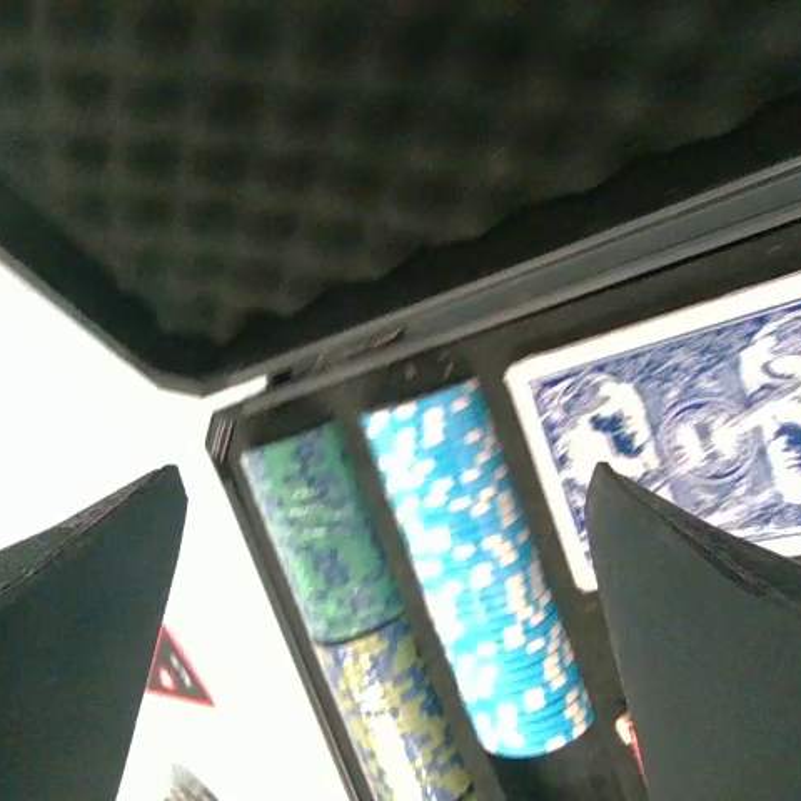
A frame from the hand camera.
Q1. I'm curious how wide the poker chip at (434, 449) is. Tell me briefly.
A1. Approximately 3.6 cm.

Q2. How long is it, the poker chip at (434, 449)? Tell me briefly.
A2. I make the poker chip at (434, 449) about 11.1 cm.

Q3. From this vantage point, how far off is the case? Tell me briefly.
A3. About 20.3 cm.

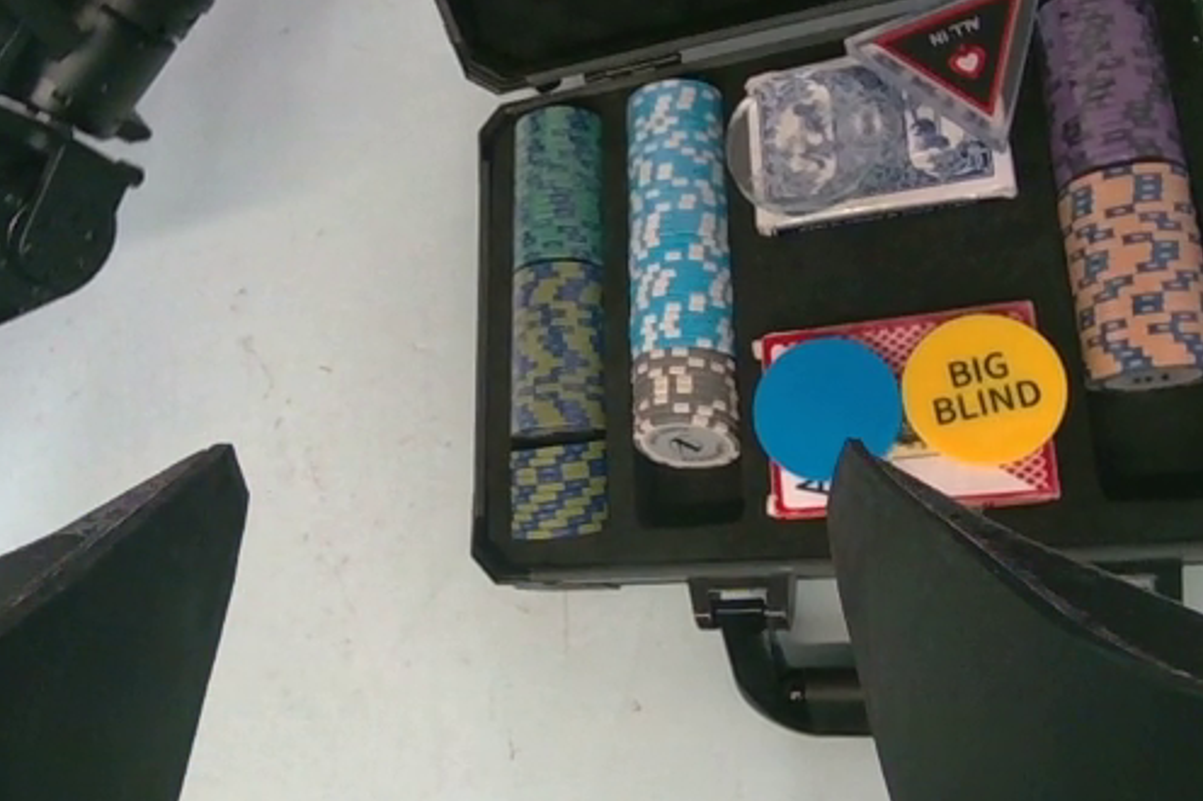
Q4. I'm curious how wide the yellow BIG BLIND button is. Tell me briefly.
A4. Approximately 4.9 cm.

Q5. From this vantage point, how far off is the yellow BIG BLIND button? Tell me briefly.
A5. About 33.8 cm.

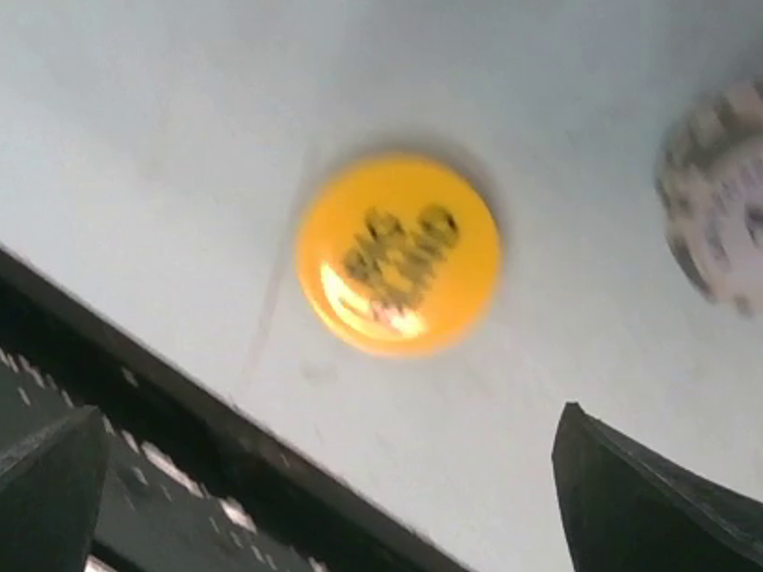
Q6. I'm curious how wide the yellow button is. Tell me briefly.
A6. Approximately 5.0 cm.

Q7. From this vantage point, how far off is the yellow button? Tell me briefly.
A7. About 19.4 cm.

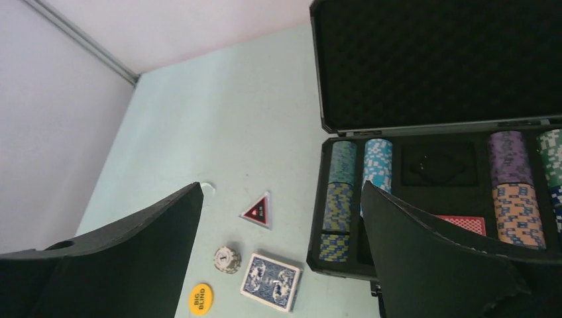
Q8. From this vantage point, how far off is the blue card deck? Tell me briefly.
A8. About 44.4 cm.

